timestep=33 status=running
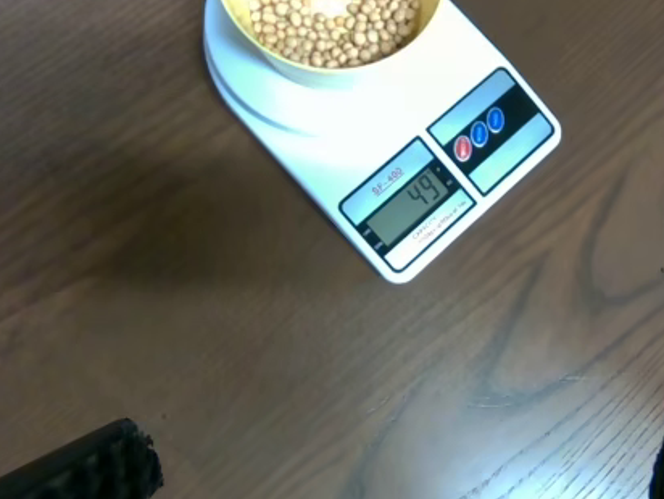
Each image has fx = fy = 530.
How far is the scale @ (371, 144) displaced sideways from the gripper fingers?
2.3 centimeters to the left.

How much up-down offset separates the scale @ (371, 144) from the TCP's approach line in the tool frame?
0.2 centimeters up.

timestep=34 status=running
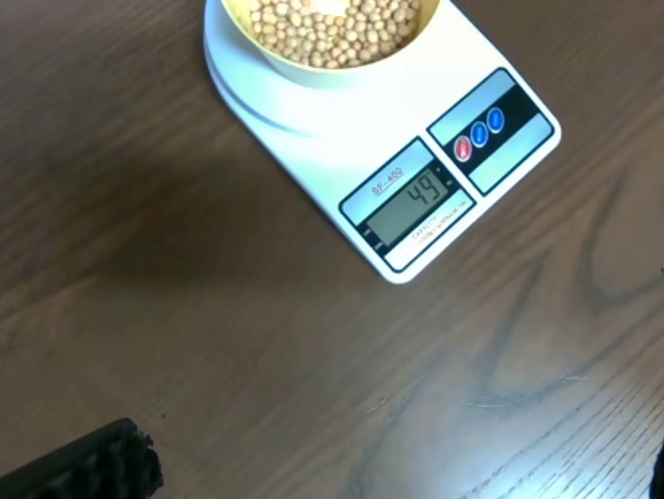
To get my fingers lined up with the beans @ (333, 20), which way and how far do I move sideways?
4.3 centimeters to the left.

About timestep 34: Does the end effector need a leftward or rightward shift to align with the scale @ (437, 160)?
Right.

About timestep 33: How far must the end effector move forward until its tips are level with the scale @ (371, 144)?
24.9 centimeters.

